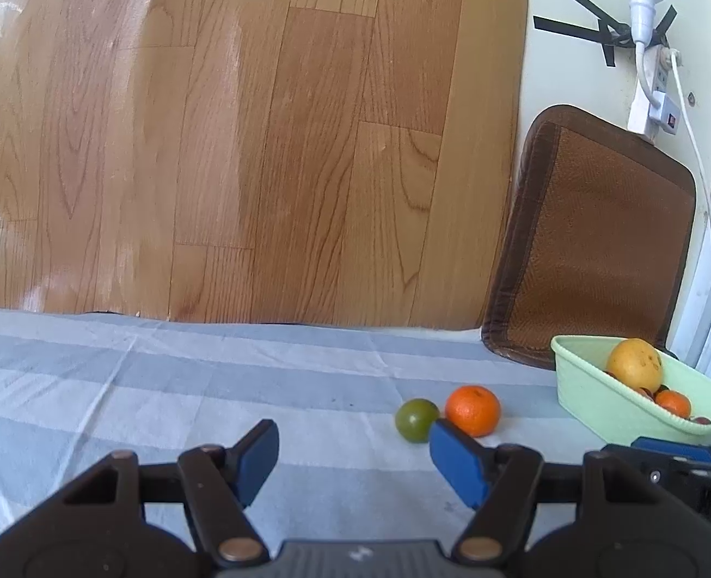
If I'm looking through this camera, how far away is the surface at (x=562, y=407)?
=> 31.1 centimetres
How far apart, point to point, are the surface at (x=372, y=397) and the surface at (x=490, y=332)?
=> 23.7 centimetres
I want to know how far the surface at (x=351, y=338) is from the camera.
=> 41.5 centimetres
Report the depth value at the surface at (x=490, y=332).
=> 47.1 centimetres
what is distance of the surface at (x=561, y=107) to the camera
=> 39.1 centimetres
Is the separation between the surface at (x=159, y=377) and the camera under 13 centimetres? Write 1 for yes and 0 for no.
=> 0
